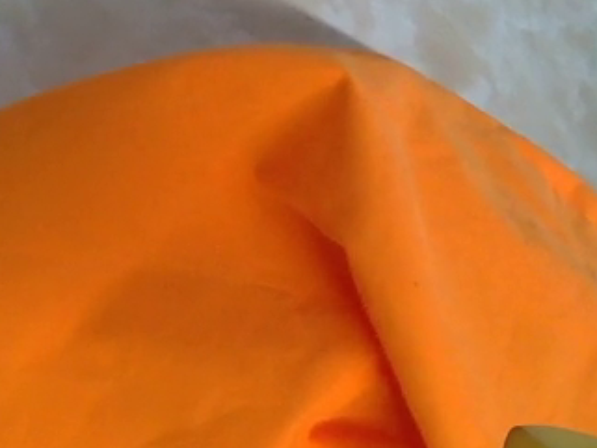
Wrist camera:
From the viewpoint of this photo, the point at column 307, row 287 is 21 cm away.
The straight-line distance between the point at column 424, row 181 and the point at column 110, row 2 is 12 cm.
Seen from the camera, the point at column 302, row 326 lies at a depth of 21 cm.
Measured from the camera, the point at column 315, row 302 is 21 cm away.
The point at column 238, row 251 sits 21 cm from the camera.
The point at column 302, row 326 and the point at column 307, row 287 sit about 1 cm from each other.
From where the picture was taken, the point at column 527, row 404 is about 22 cm away.
